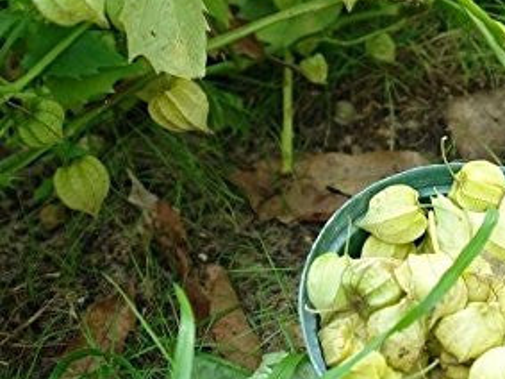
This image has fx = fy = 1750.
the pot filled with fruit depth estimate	69 centimetres
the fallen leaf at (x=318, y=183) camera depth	89 centimetres
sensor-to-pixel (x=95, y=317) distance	82 centimetres
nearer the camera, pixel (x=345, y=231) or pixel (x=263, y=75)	pixel (x=345, y=231)
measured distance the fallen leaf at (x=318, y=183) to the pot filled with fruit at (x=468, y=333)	21 centimetres
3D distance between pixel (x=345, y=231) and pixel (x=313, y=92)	19 centimetres
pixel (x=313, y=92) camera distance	93 centimetres
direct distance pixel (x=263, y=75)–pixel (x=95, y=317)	17 centimetres
